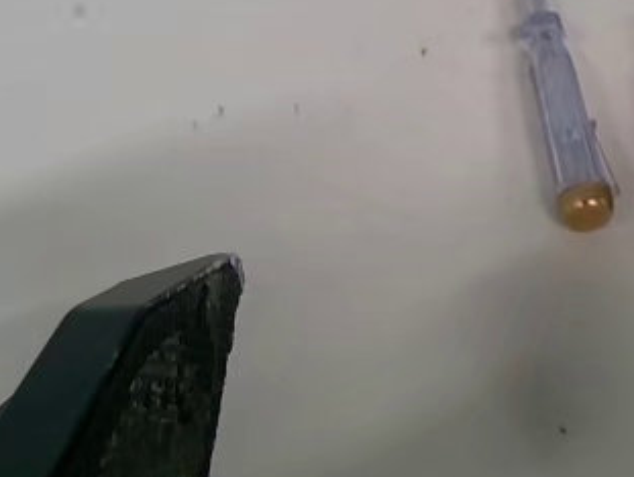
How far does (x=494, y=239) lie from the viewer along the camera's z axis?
0.521ft

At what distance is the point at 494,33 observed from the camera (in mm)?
197

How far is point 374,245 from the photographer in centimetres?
15.8

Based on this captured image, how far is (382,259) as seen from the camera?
0.510 ft

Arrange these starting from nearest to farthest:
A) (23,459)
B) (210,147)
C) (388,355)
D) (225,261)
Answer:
1. (23,459)
2. (225,261)
3. (388,355)
4. (210,147)

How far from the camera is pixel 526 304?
0.493 feet

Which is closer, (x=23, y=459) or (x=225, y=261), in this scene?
(x=23, y=459)

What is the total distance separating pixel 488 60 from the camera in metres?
0.191

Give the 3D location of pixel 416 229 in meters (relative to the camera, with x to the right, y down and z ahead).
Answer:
(0.020, -0.002, 0.160)

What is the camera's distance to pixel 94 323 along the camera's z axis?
0.077 meters

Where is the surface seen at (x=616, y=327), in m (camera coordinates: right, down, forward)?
(0.057, 0.017, 0.149)

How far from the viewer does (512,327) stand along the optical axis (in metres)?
0.148

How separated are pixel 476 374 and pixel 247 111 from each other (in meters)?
0.079

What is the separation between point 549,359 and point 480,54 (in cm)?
8.4

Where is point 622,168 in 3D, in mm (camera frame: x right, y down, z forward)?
(68, -15, 170)

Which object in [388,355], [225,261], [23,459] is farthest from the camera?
[388,355]

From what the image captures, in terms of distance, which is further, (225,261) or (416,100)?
(416,100)

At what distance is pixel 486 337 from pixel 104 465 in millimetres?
91

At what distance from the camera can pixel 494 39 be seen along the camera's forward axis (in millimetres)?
196

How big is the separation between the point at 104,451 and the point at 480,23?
16.1 cm

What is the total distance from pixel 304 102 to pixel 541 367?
8.0 centimetres

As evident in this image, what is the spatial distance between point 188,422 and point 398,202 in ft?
0.286
